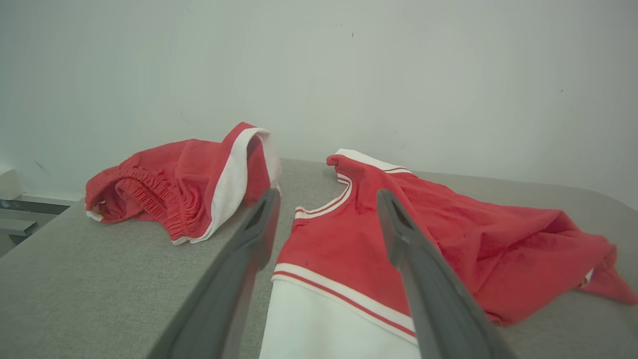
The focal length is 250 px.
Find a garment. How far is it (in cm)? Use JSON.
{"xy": [182, 183], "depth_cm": 25.7}
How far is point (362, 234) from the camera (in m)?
0.268
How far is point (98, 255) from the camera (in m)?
0.238
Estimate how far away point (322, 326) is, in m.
0.195
